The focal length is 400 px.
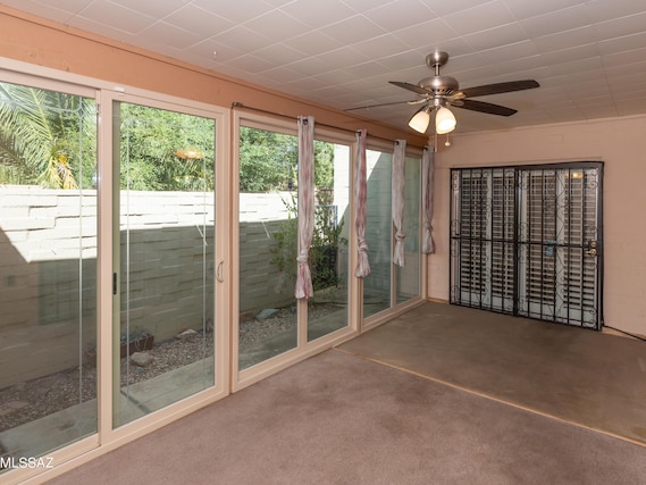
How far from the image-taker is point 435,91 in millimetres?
2431

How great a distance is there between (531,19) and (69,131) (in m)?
2.70

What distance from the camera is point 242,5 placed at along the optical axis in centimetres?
203

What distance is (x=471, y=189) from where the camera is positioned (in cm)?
566

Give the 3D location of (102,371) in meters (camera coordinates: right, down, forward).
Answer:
(-1.38, 0.81, 2.48)

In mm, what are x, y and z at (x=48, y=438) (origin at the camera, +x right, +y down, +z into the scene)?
(-1603, 1146, 2299)

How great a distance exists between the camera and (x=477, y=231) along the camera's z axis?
564 cm

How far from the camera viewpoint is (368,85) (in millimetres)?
3392

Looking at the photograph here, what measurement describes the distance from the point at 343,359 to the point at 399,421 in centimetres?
117

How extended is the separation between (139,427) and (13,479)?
679mm

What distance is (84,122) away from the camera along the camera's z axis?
2360 mm

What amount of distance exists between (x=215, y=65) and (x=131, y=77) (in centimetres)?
61

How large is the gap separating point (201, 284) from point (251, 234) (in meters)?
0.63

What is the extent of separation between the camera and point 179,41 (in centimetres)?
247

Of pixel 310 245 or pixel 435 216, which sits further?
pixel 435 216

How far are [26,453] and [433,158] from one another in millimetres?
5398

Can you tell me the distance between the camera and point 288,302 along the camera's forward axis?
383cm

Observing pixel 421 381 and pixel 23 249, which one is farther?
pixel 421 381

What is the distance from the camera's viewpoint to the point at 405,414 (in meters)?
2.89

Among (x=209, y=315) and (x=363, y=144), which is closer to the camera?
(x=209, y=315)

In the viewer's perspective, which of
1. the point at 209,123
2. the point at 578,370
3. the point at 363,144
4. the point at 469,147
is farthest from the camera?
the point at 469,147

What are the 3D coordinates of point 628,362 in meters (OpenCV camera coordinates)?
(2.92, 1.15, 3.84)

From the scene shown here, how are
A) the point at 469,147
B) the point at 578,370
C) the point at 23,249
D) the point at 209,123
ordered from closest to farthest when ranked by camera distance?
1. the point at 23,249
2. the point at 209,123
3. the point at 578,370
4. the point at 469,147
